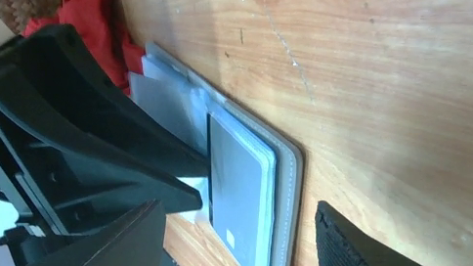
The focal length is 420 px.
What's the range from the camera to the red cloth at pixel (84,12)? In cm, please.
~30.8 cm
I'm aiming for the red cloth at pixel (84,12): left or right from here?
left
